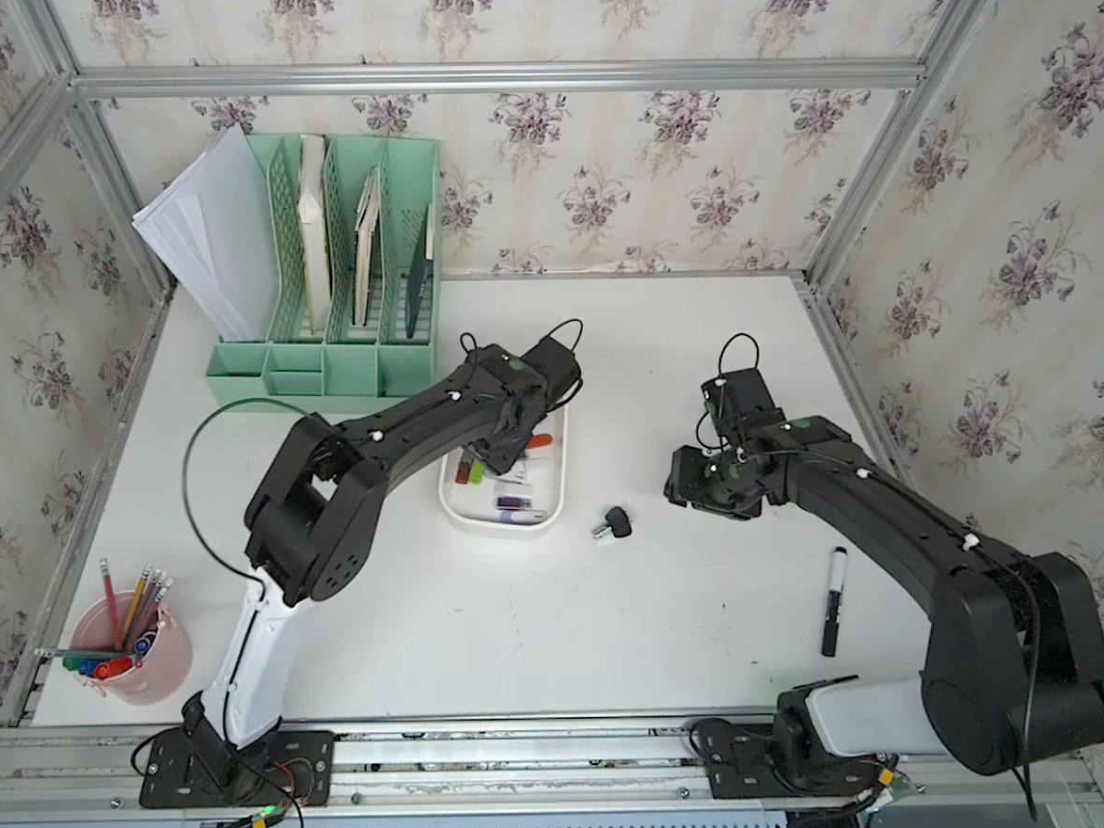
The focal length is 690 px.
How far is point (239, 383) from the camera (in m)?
1.008
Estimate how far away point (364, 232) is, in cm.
100.0
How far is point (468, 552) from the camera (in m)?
0.917
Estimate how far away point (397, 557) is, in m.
0.931
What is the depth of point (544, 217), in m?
1.189
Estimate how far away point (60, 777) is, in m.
0.755
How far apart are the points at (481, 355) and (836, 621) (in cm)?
56.5
